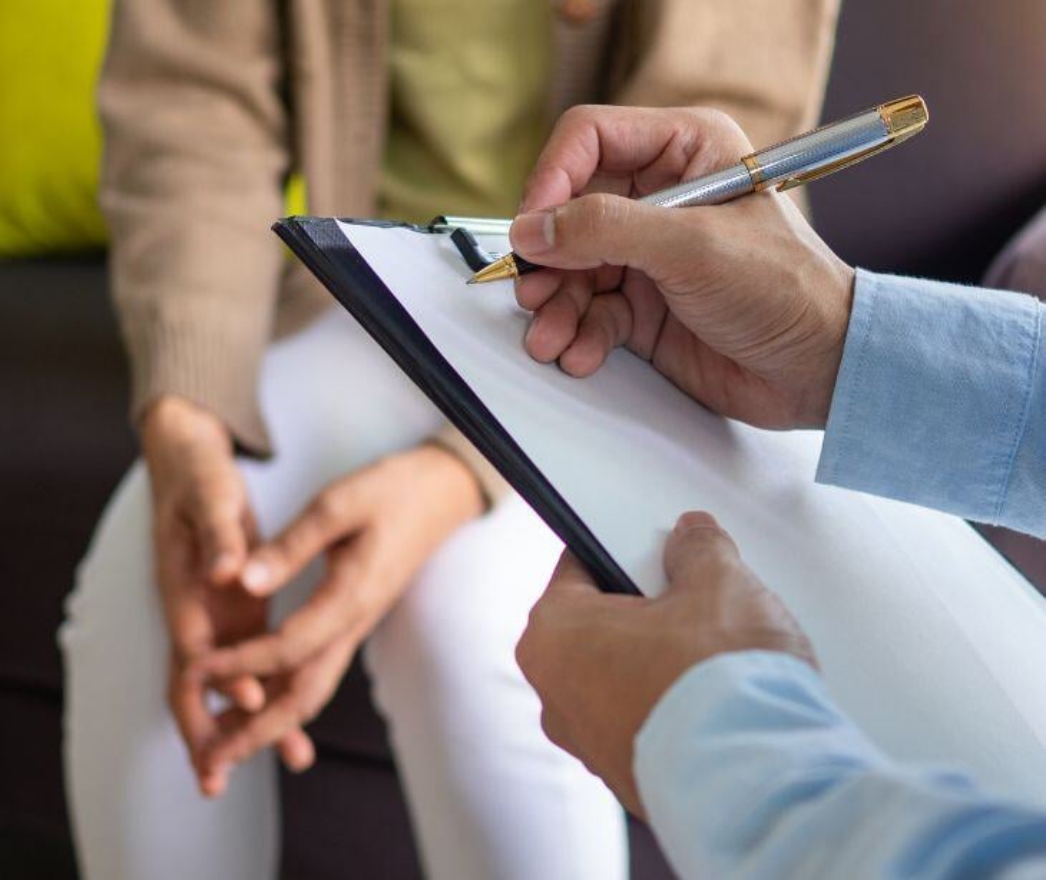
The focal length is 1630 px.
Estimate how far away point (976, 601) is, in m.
0.46
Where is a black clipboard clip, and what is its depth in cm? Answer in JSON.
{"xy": [469, 235], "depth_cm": 48.8}
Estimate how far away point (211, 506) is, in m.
0.64
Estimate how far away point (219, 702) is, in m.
0.66
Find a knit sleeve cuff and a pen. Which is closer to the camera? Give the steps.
Knit sleeve cuff: pixel (202, 373), depth ≈ 68.3 cm
Pen: pixel (778, 168), depth ≈ 47.1 cm
Compare the depths: 47.1 < 68.3
Answer: pen
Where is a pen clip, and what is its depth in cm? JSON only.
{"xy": [840, 164], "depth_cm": 47.6}
